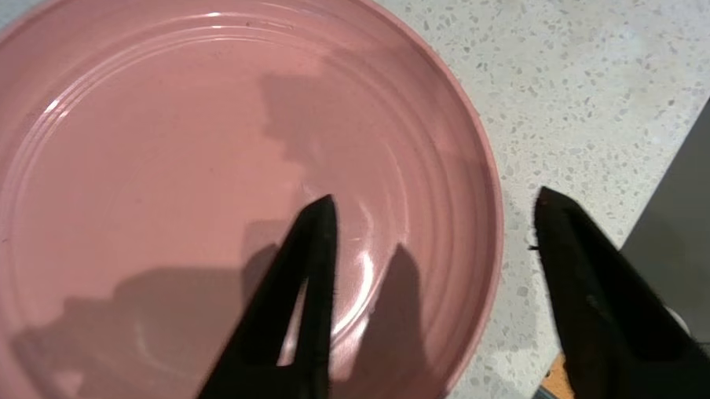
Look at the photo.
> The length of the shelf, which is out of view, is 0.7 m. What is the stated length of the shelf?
0.7 m
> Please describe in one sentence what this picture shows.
The black fingers of a gripper are positioned above a round pink plate resting on a pale speckled surface.
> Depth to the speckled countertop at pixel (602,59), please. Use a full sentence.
The distance between the camera and the speckled countertop at pixel (602,59) comes out to 235 millimeters.
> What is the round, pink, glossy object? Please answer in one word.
Plate
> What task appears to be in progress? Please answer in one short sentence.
The gripper appears to be reaching for the rim of a plate.
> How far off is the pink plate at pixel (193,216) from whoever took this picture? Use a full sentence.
The camera is separated from the pink plate at pixel (193,216) by 202 millimeters.
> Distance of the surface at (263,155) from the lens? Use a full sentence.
From the viewpoint of this photo, the surface at (263,155) is 209 millimeters away.
